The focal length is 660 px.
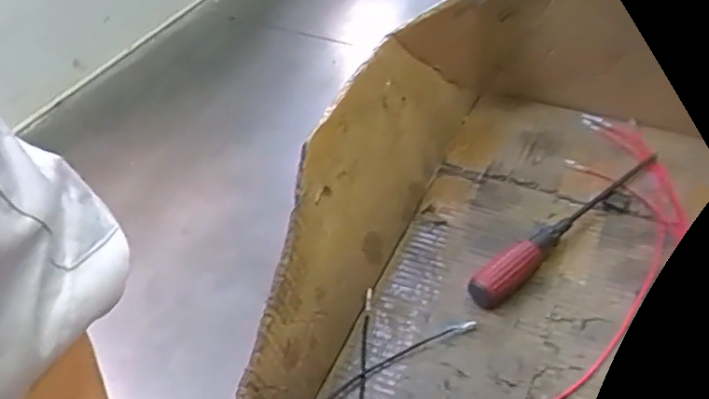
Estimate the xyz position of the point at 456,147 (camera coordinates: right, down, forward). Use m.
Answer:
(0.111, -0.056, 0.720)

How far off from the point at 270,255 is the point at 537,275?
111.7 cm

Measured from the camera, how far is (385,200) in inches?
24.44

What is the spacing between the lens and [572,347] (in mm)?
545

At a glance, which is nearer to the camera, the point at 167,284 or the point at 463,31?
the point at 463,31

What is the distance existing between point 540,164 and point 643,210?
0.109 metres

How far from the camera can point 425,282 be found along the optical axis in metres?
0.595

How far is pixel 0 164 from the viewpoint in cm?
22.3

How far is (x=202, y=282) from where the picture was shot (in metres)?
1.631

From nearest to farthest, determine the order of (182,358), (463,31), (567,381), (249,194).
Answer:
1. (567,381)
2. (463,31)
3. (182,358)
4. (249,194)

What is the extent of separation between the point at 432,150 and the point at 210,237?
3.791ft

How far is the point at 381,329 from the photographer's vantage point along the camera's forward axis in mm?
562

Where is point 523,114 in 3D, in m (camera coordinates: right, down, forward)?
(0.193, -0.097, 0.755)

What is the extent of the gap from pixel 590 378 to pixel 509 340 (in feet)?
0.225

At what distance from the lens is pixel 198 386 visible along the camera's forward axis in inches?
54.25

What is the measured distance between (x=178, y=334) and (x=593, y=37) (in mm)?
1155

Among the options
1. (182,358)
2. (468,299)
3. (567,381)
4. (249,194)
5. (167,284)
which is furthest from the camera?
(249,194)

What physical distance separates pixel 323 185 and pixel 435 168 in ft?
0.628

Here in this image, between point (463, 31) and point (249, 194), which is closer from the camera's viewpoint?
point (463, 31)

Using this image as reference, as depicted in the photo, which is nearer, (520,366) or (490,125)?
(520,366)

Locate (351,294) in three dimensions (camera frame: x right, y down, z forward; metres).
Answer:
(-0.003, 0.082, 0.572)

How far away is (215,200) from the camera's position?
1858mm

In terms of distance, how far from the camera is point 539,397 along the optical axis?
511 mm
